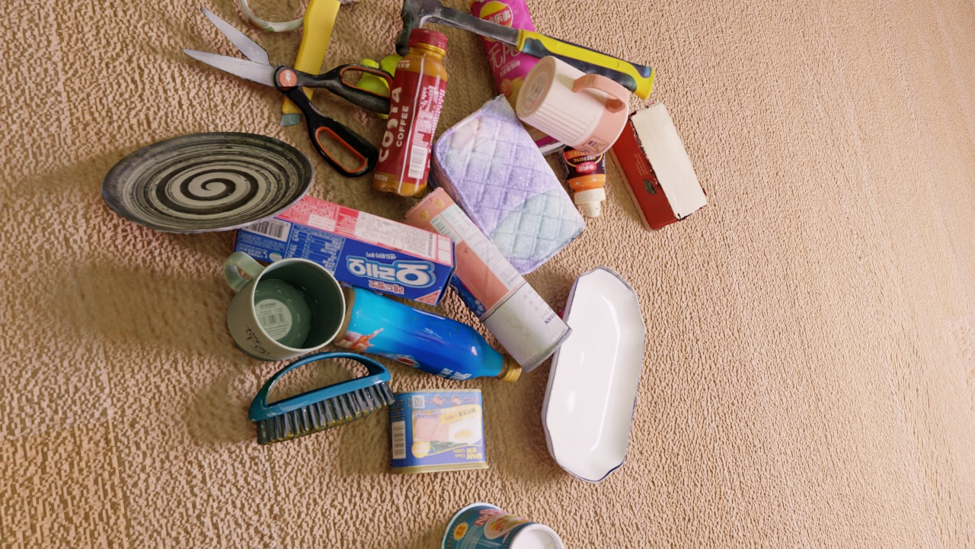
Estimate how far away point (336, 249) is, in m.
0.66
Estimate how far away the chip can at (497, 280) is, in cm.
76.7
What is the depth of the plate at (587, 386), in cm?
85.9
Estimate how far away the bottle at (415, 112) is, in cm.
75.3
